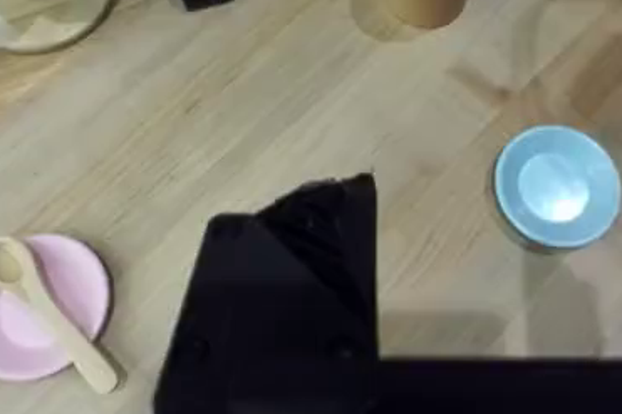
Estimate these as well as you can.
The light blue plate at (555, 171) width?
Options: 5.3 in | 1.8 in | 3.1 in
3.1 in
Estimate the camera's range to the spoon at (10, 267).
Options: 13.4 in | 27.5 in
13.4 in
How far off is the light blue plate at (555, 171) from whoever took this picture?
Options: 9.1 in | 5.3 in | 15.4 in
15.4 in
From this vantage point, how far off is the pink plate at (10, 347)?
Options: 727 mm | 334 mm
334 mm
